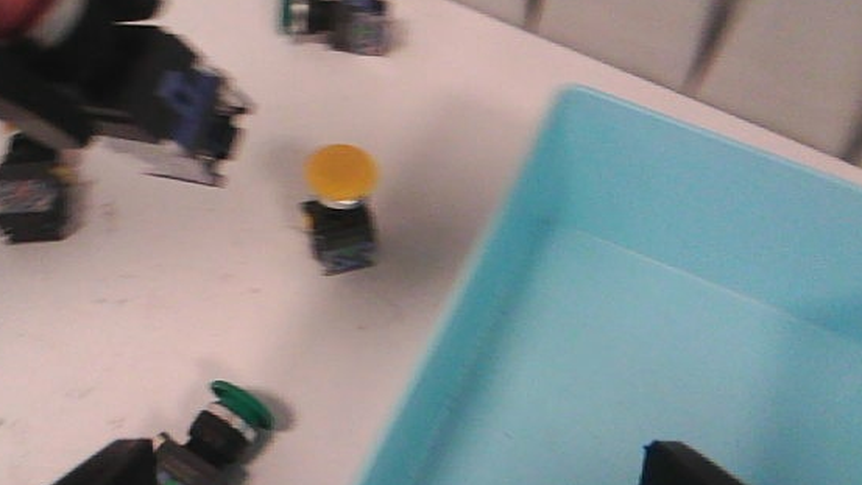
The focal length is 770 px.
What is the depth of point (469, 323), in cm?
39.5
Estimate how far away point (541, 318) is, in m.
0.45
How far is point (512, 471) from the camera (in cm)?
39.8
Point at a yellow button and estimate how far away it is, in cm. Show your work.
Position in the image: (342, 172)
Edges: (306, 172), (376, 172)
Size in the image = 376 - 306 = 70 px
Physical size: about 3.7 cm
Depth = focal length * physical size / size in the image = 770 * 3.7 / 70 = 40.7 cm
